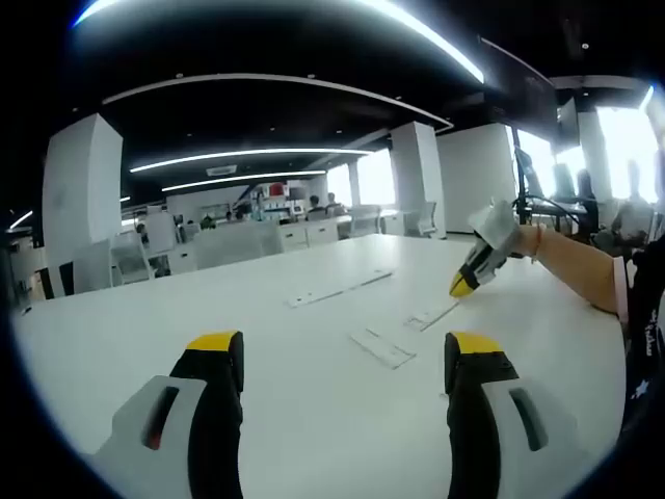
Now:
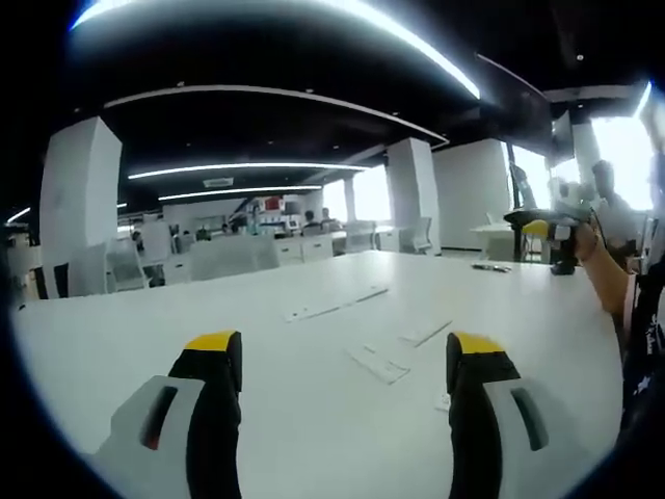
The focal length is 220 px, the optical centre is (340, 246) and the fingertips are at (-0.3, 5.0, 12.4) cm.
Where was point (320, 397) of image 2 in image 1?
[323, 382]
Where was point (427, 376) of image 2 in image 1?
[432, 361]
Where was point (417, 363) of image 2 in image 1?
[422, 348]
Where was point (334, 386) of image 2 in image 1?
[337, 370]
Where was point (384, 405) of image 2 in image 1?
[388, 390]
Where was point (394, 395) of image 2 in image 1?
[398, 380]
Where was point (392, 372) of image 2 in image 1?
[396, 357]
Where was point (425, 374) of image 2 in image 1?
[430, 360]
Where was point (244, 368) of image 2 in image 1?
[246, 366]
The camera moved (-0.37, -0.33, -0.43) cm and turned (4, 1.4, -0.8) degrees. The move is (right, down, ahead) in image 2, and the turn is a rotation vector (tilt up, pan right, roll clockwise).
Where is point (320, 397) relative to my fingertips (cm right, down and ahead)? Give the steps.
Match in image 1: (323, 382)
Lens distortion: too large to triangulate
Depth ~ 21.5 cm
Right of the camera ~ -2.4 cm
Down from the camera ~ 17.9 cm
Offset = (right, down, depth) - fingertips = (-2.4, 17.9, 21.5) - (-0.3, 5.0, 12.4) = (-2.1, 12.9, 9.1) cm
Between the fingers? no
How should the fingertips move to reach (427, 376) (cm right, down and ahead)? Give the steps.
Match in image 1: (432, 361)
Lens distortion: too large to triangulate
Depth ~ 22.9 cm
Right of the camera ~ 11.2 cm
Down from the camera ~ 16.6 cm
Offset = (right, down, depth) - fingertips = (11.2, 16.6, 22.9) - (-0.3, 5.0, 12.4) = (11.5, 11.6, 10.5) cm
Between the fingers? no
